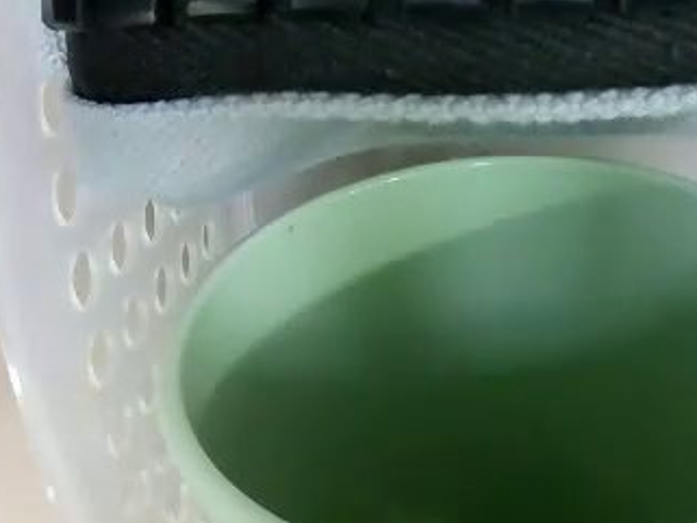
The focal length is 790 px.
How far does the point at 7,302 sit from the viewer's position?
3.59 inches

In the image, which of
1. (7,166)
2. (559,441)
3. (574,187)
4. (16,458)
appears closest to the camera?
(7,166)

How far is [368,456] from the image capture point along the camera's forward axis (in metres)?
0.130

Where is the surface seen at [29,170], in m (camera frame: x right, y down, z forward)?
(-0.039, -0.011, 0.090)

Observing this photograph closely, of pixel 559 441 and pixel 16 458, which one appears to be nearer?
pixel 559 441

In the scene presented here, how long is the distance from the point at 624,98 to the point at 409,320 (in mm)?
74

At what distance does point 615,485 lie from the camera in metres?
0.132

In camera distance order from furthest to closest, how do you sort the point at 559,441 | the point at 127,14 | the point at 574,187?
1. the point at 559,441
2. the point at 574,187
3. the point at 127,14

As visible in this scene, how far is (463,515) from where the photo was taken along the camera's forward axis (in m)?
0.144

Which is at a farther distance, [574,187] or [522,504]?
[522,504]

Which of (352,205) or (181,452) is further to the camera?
(352,205)

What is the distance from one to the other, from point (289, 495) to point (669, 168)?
10.1 centimetres

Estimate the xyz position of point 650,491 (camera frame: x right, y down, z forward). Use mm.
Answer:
(52, 40, 126)

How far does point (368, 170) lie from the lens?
159mm

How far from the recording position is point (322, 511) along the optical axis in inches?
4.77

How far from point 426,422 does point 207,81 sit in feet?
0.285

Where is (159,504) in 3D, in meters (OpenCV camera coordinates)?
(-0.033, 0.041, 0.128)

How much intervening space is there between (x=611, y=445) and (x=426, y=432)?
0.107 feet

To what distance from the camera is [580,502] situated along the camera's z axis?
140 millimetres

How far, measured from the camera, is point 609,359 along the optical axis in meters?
0.123

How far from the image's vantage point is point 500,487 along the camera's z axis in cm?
14.2

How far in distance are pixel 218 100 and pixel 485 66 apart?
0.072 ft
